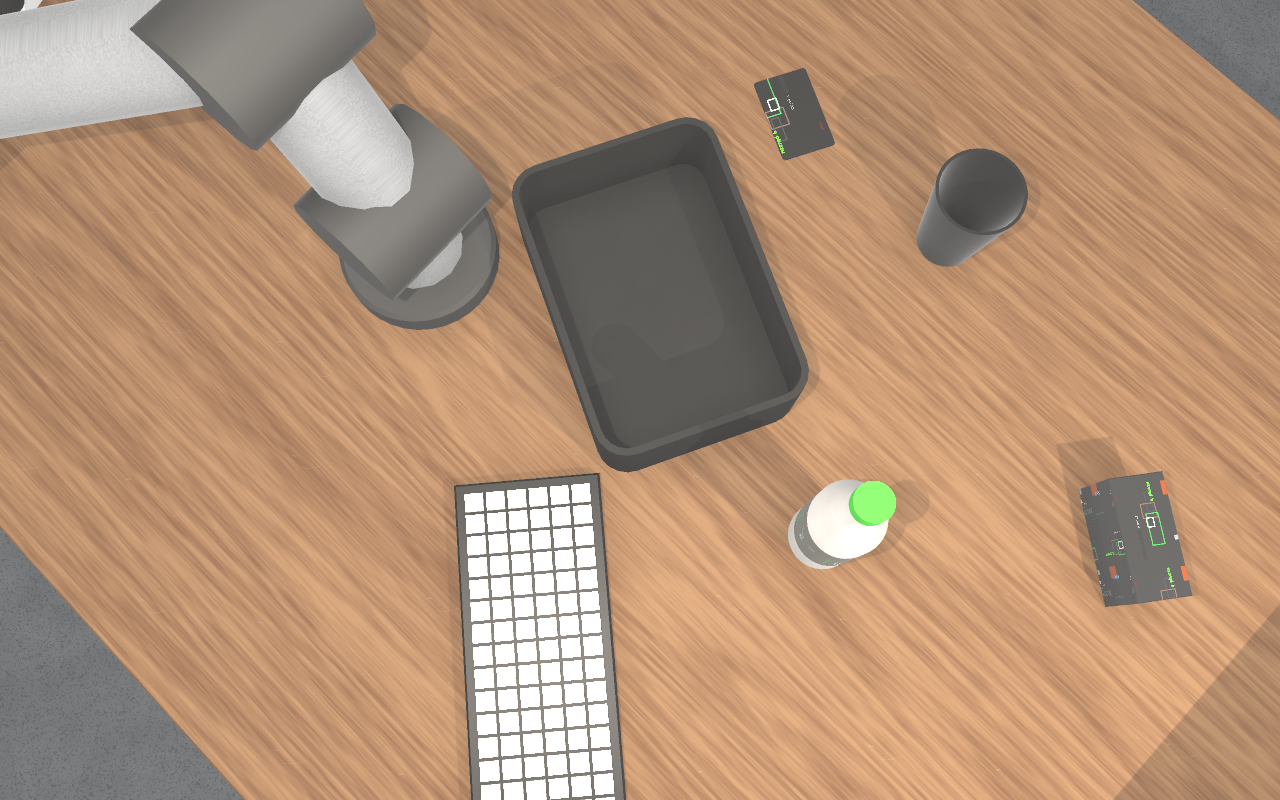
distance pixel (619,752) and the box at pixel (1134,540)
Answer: ~468 mm
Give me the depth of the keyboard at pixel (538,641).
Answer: That's 986 mm.
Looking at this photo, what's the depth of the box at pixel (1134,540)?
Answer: The camera is 956 mm from the box at pixel (1134,540).
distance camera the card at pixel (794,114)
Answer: Around 1109 mm.
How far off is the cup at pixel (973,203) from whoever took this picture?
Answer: Maybe 1054 mm.
